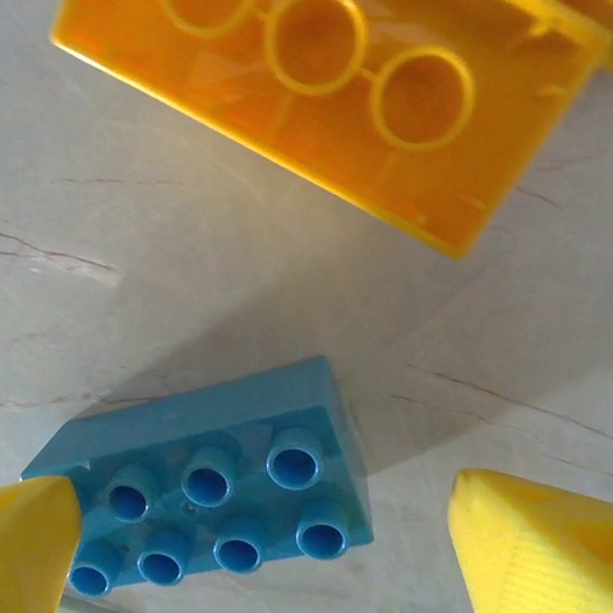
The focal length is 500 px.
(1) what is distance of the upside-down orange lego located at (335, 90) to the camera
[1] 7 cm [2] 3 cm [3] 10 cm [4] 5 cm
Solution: [1] 7 cm
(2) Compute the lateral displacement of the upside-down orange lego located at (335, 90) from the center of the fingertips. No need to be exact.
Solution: Right by 1 cm
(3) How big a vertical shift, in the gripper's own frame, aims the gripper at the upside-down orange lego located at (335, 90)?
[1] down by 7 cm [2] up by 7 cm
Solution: [2] up by 7 cm
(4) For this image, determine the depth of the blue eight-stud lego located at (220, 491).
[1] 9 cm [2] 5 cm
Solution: [1] 9 cm
